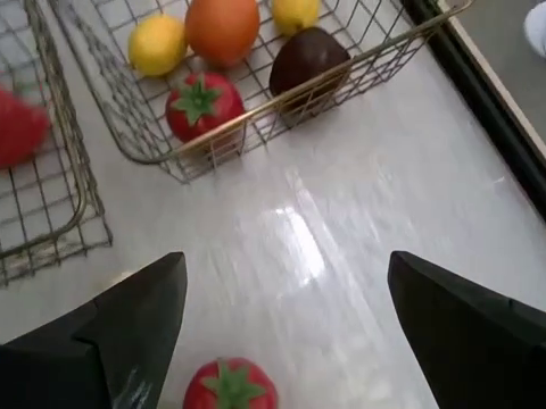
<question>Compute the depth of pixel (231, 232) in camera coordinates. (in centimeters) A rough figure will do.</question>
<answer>approximately 35 cm</answer>
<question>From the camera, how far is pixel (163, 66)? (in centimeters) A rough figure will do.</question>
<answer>approximately 36 cm</answer>
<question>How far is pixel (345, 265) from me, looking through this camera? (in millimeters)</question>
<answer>approximately 342 mm</answer>
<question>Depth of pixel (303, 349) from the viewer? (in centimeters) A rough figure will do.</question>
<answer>approximately 32 cm</answer>
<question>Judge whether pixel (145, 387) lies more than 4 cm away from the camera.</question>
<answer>yes</answer>
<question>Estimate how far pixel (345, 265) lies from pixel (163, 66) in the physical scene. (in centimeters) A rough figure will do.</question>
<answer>approximately 26 cm</answer>
